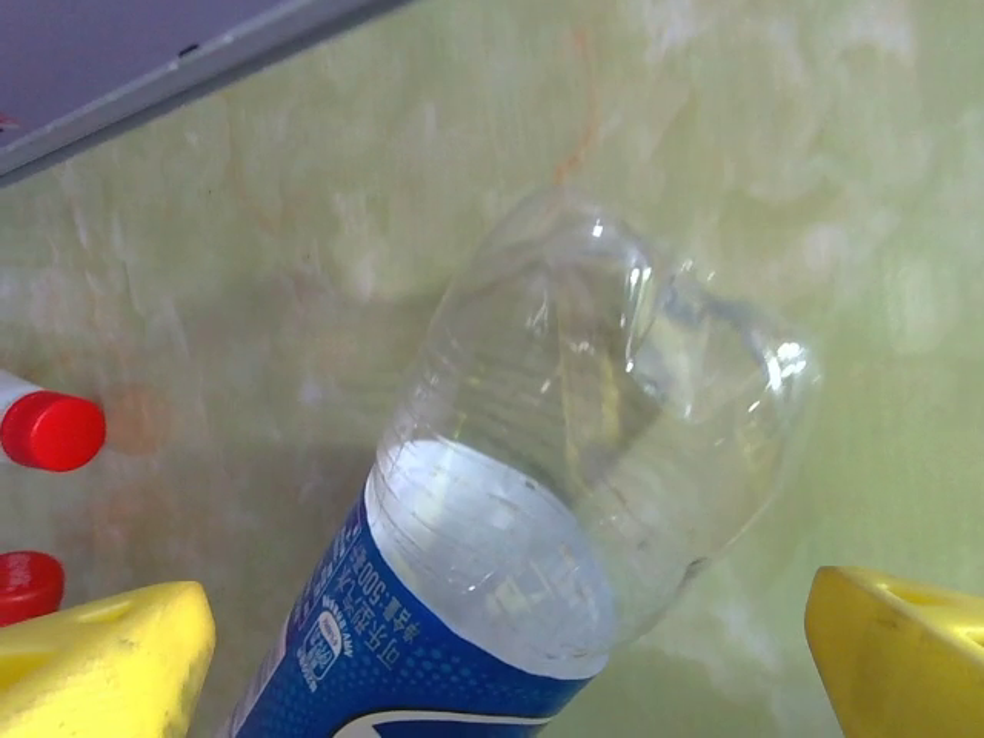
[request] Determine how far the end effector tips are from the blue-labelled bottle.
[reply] The gap between the jaw tips and the blue-labelled bottle is about 1.7 in.
